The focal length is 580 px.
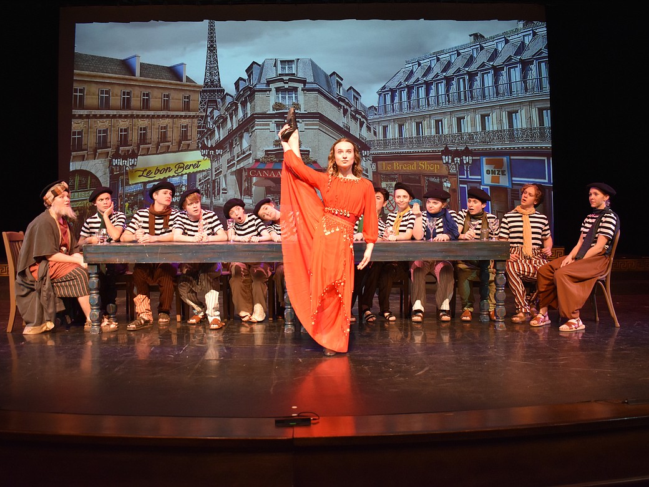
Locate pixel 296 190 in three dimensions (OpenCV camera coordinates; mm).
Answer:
(-209, -386, 4278)

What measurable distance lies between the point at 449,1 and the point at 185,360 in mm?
5863

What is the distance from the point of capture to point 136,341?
4478 mm

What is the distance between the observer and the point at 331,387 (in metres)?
3.31

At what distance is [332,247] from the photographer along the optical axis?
4.04 metres

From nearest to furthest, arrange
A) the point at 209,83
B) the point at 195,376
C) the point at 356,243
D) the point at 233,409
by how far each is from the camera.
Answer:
the point at 233,409, the point at 195,376, the point at 356,243, the point at 209,83

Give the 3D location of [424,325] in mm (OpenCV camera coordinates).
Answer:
(854, 701, 5005)

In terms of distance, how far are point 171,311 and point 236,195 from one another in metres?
2.97

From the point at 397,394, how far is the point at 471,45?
20.5ft

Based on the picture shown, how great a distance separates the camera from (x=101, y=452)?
2.54 metres

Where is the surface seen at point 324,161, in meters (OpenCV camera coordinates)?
(-0.01, -1.14, 8.13)

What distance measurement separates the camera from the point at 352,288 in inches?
159

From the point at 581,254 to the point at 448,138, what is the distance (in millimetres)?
3868

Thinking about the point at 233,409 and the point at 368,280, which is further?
the point at 368,280

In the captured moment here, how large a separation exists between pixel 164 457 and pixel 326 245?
6.27 ft

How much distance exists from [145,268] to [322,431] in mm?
3030

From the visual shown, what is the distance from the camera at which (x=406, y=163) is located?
8641 mm

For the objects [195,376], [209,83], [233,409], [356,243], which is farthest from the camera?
[209,83]

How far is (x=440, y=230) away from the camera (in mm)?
5344

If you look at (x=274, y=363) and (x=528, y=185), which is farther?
(x=528, y=185)

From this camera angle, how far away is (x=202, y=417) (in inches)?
108

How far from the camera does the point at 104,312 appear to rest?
5.28 m

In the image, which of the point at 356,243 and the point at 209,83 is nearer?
the point at 356,243
